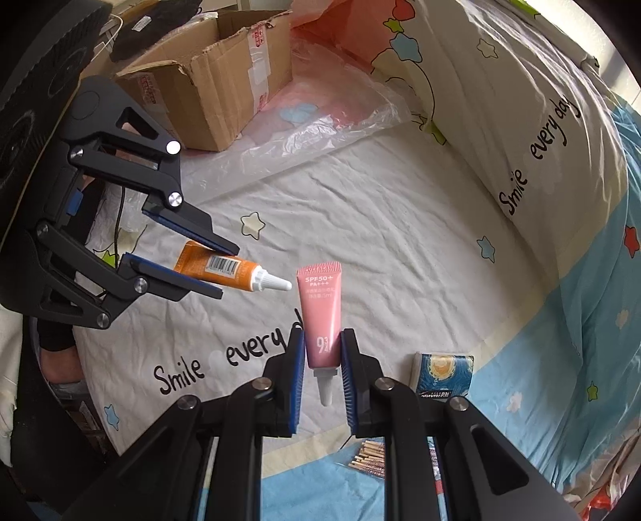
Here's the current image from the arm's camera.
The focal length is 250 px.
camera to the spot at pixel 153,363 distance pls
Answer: 21.5 centimetres
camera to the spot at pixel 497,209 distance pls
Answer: 27.3 centimetres
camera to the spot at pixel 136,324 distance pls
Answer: 22.7 centimetres
